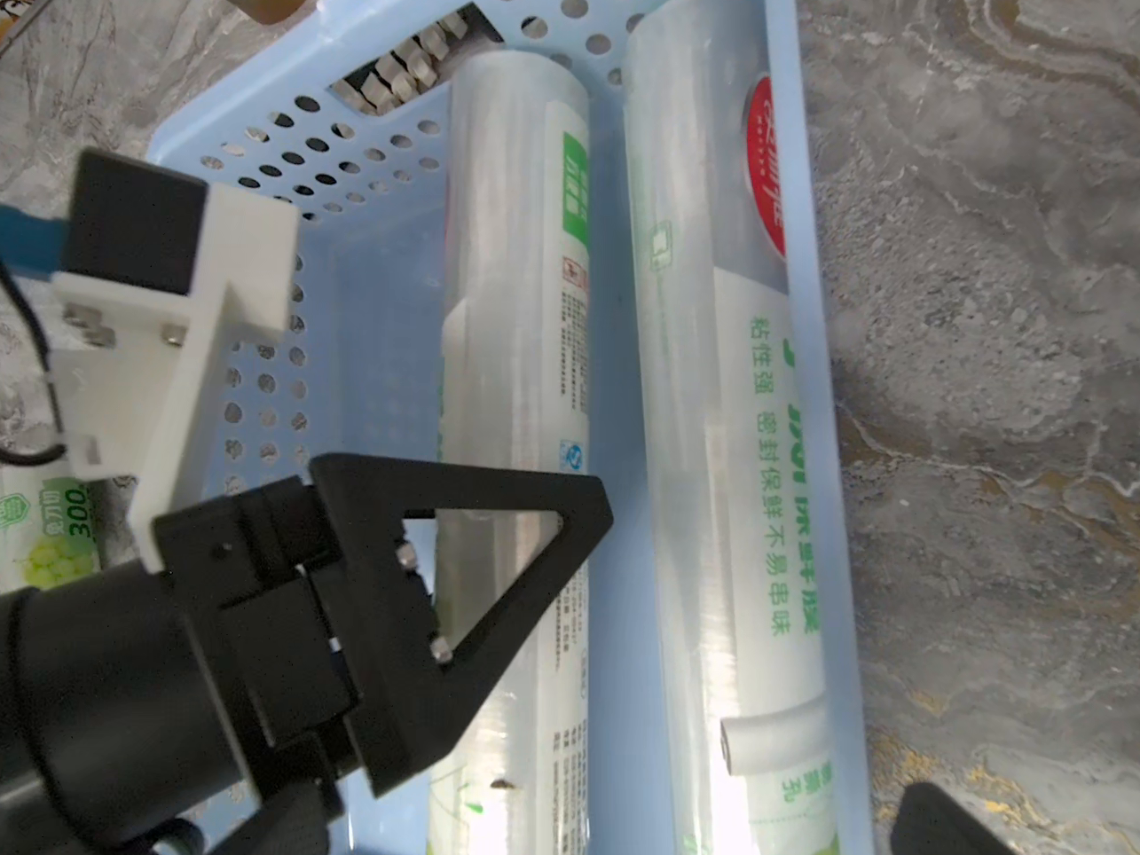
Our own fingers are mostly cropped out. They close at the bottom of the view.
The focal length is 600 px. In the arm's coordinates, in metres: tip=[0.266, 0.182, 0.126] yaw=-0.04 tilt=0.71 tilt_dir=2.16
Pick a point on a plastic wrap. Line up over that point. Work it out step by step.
Plastic wrap: at (510, 827)
Spot straight below the gripper: (741, 716)
Error right in the image ≈ -0.059 m
Error up in the image ≈ -0.030 m
Image right, in the arm's axes = (cos(yaw), sin(yaw)) = (cos(-0.04), sin(-0.04)) = (0.999, -0.040)
Image up, in the arm's axes = (-sin(yaw), cos(yaw)) = (0.040, 0.999)
Move = error right × image right + error up × image up = -0.059 × (0.999, -0.040) + (-0.030) × (0.040, 0.999) = (-0.060, -0.028) m
New position = tip + move = (0.266, 0.182) + (-0.060, -0.028) = (0.206, 0.154) m
Length of the move = √((-0.060)² + (-0.028)²) = 0.066 m
Lined up before moving (within 0.02 m)? 0.066 ≥ 0.02, so no
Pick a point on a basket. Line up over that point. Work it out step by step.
Basket: at (338, 390)
Spot straight below the gripper: (741, 716)
Error right in the image ≈ -0.220 m
Error up in the image ≈ 0.113 m
Image right, in the arm's axes = (cos(yaw), sin(yaw)) = (cos(-0.04), sin(-0.04)) = (0.999, -0.040)
Image up, in the arm's axes = (-sin(yaw), cos(yaw)) = (0.040, 0.999)
Move = error right × image right + error up × image up = -0.220 × (0.999, -0.040) + 0.113 × (0.040, 0.999) = (-0.215, 0.122) m
New position = tip + move = (0.266, 0.182) + (-0.215, 0.122) = (0.051, 0.304) m
Length of the move = √((-0.215)² + 0.122²) = 0.247 m
Lined up before moving (within 0.02 m)? 0.247 ≥ 0.02, so no
